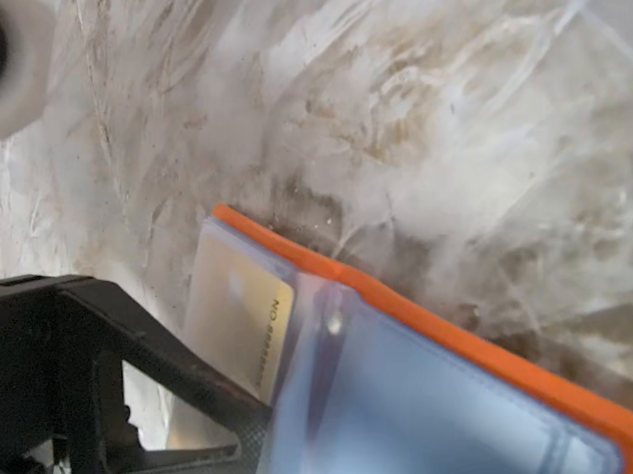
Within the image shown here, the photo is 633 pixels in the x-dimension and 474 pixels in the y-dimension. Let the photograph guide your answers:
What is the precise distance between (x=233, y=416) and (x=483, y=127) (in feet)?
0.290

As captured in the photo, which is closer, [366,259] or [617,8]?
[617,8]

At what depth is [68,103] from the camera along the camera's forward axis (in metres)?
0.317

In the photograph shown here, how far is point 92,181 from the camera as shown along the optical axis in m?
0.280

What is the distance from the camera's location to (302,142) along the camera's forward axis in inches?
5.78

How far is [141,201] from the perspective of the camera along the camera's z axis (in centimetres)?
22.9

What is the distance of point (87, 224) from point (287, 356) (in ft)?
0.665

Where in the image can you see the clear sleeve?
(434, 462)

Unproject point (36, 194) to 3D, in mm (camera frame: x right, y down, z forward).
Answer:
(-216, -29, 373)

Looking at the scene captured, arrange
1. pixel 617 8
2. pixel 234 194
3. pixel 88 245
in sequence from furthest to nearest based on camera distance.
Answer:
pixel 88 245 > pixel 234 194 > pixel 617 8

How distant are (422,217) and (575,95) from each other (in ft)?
0.123

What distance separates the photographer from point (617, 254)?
8.4 cm

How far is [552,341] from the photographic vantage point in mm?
90

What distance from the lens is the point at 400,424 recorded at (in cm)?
10.8

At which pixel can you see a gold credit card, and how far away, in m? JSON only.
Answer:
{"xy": [240, 306], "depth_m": 0.150}

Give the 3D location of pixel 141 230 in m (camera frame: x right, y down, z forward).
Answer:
(-0.083, -0.002, 0.228)

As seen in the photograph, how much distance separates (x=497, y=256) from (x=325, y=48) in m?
0.076

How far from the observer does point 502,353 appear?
0.095 meters

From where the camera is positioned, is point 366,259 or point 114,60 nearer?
point 366,259
